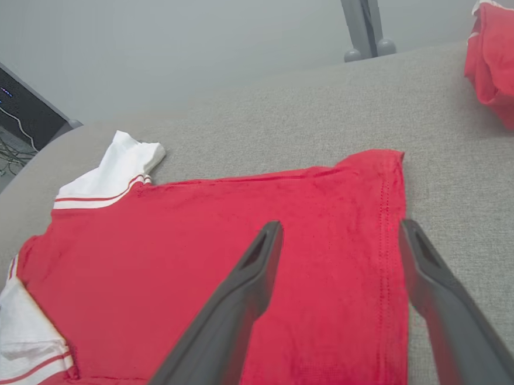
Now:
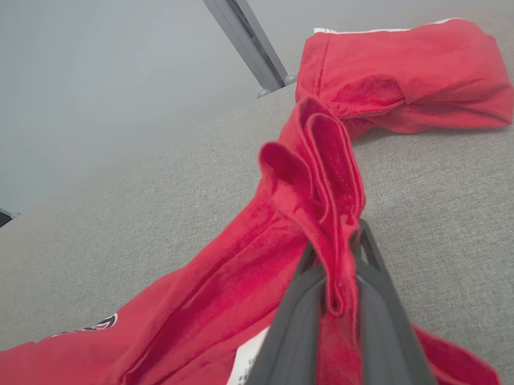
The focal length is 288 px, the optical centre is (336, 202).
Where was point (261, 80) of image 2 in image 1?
[355, 37]
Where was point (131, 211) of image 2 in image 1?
[237, 147]
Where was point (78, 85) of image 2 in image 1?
[166, 0]
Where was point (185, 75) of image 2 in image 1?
[277, 13]
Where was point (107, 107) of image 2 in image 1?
[189, 31]
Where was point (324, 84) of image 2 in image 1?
[505, 62]
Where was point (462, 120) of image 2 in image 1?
out of view
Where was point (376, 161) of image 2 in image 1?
out of view
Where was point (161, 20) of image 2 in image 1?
out of view
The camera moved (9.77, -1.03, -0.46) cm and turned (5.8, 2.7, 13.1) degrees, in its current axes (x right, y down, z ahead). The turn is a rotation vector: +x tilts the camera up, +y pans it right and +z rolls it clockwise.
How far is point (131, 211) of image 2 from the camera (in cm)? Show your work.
In image 1: (237, 147)
Lens distortion: small
Without the rotation = (237, 147) rotated by (-5.8, -2.7, -13.1) degrees = (216, 201)
Shift in x = 216 - 131 = 85 px
Pixels from centre = 216 - 336 = -120 px
Depth = (focal length * move right - pixels from centre * move ahead) / shift = (288 * 9.77 - (-120) * (-0.46)) / 85 = (2813.76 - 55.2) / 85 = 2758.56 / 85 = 32.5 cm
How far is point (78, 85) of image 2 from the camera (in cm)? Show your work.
In image 1: (166, 0)
Lens distortion: too large to triangulate
Depth by eye ~ 59.2 cm
